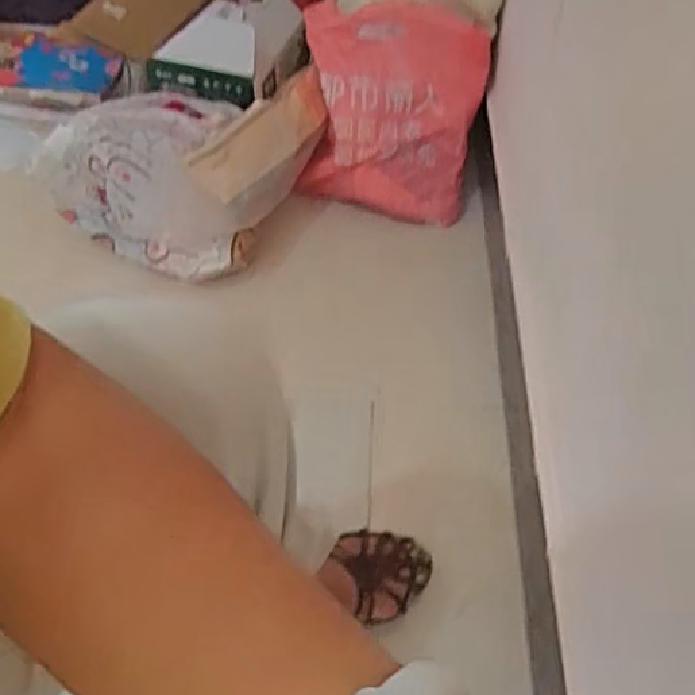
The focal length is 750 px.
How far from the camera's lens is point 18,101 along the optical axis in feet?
3.664

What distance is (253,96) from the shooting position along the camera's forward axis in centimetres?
97.1

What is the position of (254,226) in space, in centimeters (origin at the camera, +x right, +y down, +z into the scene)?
(-11.5, -15.2, 94.0)

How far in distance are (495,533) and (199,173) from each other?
1.750 feet

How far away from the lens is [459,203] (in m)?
1.062

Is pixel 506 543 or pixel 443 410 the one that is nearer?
pixel 506 543

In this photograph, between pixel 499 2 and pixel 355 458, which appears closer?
pixel 355 458

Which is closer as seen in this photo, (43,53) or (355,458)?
(355,458)

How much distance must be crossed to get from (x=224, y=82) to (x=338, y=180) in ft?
0.641

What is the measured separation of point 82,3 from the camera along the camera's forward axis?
46.49 inches

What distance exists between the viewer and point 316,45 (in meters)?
0.973

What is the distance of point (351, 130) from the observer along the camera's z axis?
956mm

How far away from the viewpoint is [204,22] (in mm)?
986

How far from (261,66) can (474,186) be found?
34.7cm

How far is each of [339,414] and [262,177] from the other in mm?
302

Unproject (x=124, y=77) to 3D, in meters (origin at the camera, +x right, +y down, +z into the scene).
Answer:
(-0.339, -0.414, 1.163)

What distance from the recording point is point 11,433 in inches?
9.05

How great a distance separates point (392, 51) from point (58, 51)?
23.44 inches

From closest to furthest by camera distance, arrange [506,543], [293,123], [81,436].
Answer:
[81,436] → [506,543] → [293,123]

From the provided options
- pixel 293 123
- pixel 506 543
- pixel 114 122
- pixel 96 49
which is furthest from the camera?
pixel 96 49

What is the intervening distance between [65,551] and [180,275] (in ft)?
2.539

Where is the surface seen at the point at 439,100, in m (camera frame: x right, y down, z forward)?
(0.126, -0.339, 1.006)

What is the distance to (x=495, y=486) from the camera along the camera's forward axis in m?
0.816
